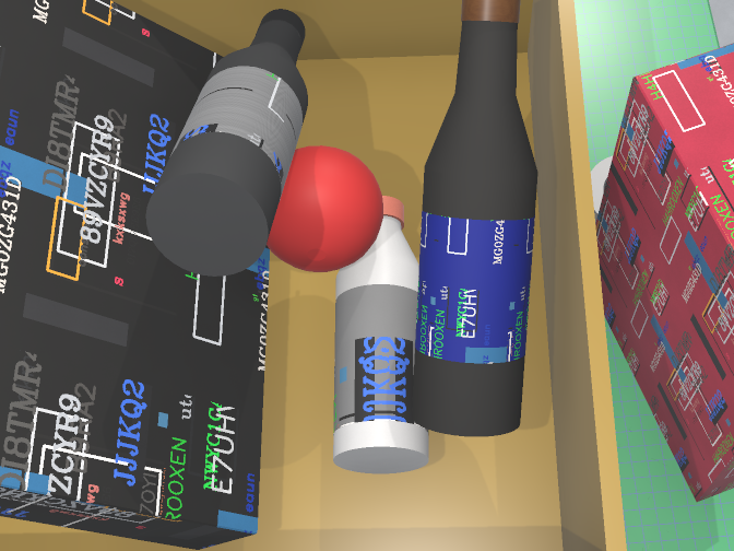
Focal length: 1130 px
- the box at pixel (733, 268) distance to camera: 49.0 cm.
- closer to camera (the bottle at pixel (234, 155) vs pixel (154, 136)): The bottle at pixel (234, 155).
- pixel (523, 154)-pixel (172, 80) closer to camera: Pixel (523, 154).
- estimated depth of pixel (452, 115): 58.2 cm.
